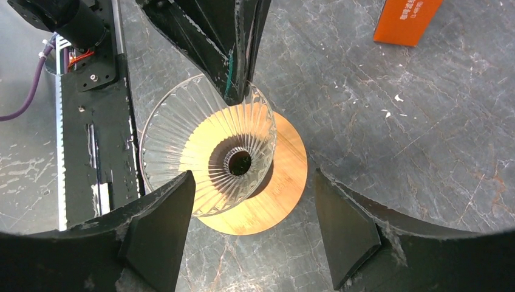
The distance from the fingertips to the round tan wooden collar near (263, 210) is 8.5 centimetres.
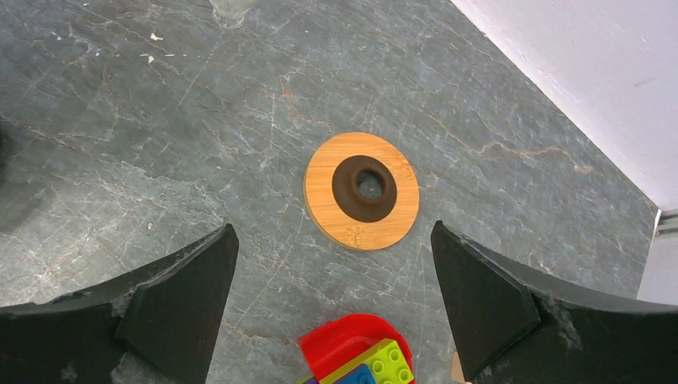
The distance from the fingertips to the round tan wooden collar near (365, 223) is 18.2 centimetres.
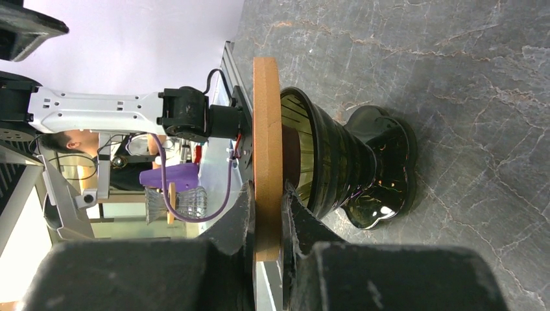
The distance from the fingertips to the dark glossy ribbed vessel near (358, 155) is 6.9 centimetres.
